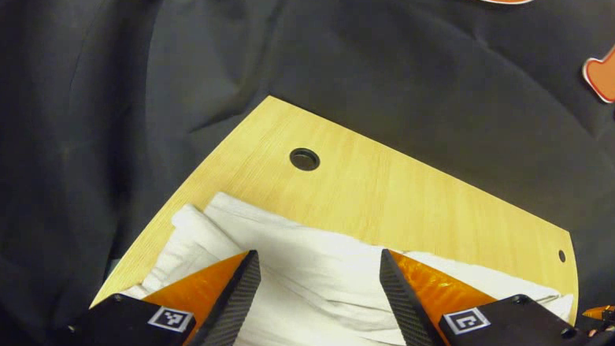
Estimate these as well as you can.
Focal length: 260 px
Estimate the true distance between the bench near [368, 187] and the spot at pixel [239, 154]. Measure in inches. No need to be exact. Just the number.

9

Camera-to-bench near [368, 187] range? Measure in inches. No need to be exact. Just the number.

17

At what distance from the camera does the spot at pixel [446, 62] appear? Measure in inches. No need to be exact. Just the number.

12

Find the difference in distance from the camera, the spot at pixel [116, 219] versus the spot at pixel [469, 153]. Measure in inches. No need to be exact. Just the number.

5

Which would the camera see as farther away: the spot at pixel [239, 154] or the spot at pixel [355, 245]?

spot at pixel [239, 154]

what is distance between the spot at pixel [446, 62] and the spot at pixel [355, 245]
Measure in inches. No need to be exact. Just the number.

14

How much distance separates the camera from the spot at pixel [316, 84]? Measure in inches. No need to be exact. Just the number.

18

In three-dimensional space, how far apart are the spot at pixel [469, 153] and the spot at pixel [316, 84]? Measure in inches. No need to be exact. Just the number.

14

